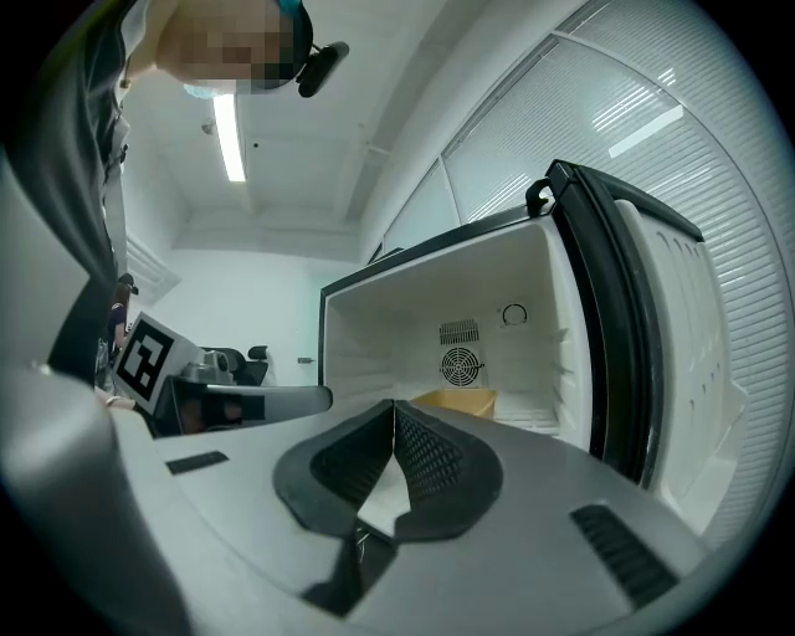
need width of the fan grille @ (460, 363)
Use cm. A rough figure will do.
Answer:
About 8 centimetres, judging by the image.
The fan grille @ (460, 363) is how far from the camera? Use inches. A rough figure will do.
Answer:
Roughly 15 inches from the viewpoint.
